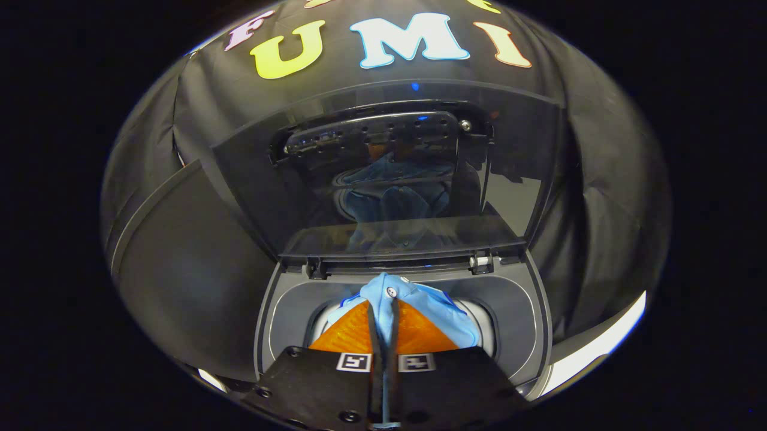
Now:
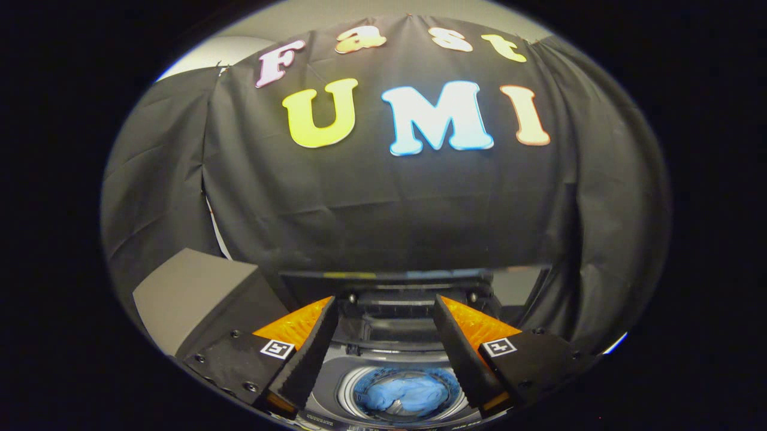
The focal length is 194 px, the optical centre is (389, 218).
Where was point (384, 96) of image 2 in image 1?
[353, 27]
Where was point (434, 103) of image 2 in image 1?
[403, 27]
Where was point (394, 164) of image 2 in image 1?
[364, 75]
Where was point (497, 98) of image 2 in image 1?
[471, 28]
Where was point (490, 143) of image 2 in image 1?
[466, 56]
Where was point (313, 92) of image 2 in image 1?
[280, 37]
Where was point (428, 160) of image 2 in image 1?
[400, 69]
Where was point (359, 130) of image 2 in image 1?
[327, 55]
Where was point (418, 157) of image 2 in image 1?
[390, 67]
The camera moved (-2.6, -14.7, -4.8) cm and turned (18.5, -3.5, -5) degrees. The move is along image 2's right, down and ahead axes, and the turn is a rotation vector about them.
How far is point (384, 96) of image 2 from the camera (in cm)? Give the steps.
Match in image 1: (353, 27)
Lens distortion: too large to triangulate
Depth ≈ 56.6 cm
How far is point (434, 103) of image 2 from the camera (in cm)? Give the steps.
Match in image 1: (403, 27)
Lens distortion: too large to triangulate
Depth ≈ 54.8 cm
